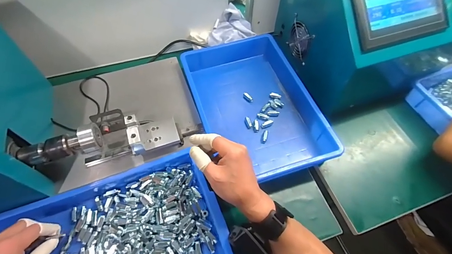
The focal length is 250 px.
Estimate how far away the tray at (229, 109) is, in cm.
57.0
